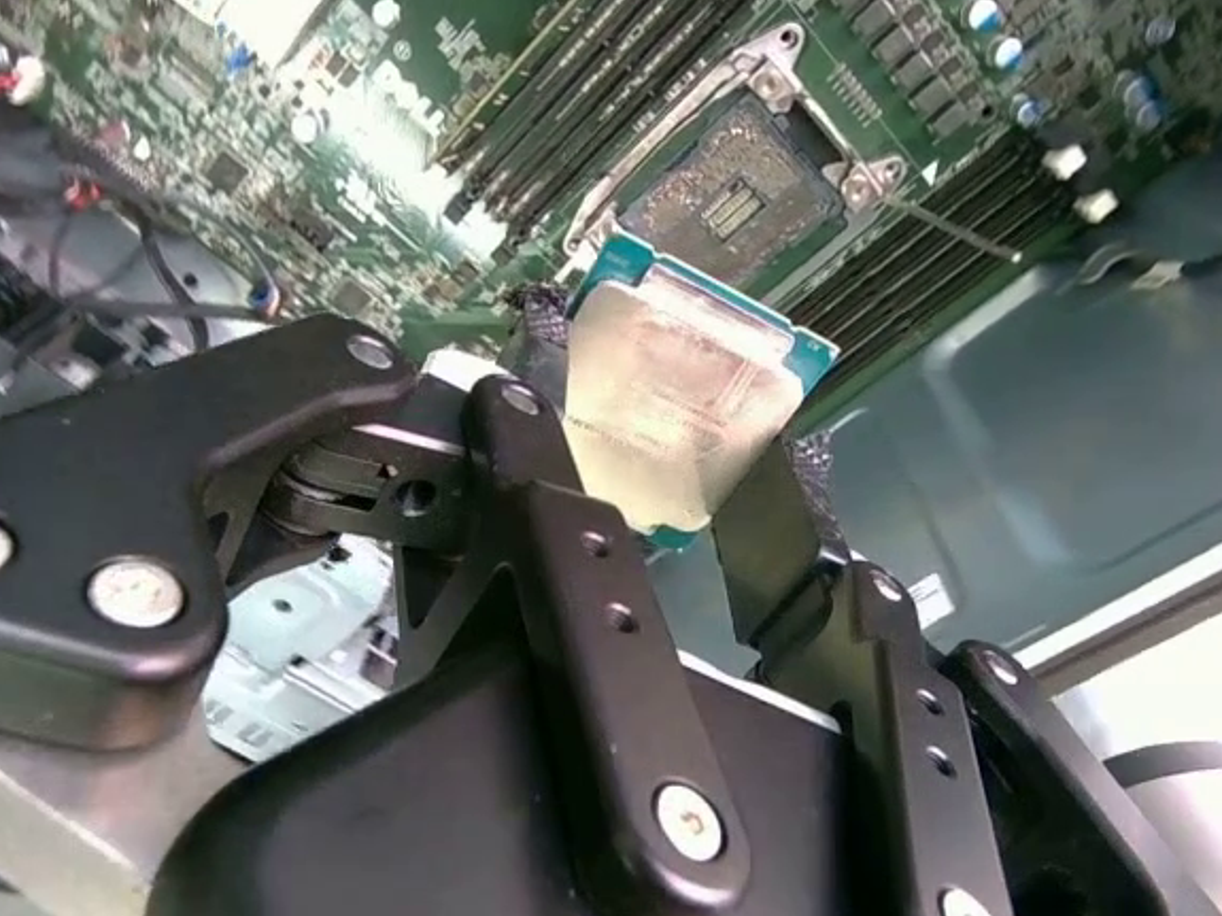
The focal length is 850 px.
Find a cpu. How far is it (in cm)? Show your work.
Location: (672, 385)
Endpoints: (565, 342), (760, 452)
Span in pixels = √((760 − 565)² + (452 − 342)²) = 224 px
Physical span ≈ 4.0 cm
Depth = focal length × physical span ÷ span in pixels = 850 × 4.0 ÷ 224 = 15.2 cm
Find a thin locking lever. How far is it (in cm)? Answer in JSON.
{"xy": [959, 226], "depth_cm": 28.9}
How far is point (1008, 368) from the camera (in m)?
0.283
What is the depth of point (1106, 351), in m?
0.255
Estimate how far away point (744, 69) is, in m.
0.262
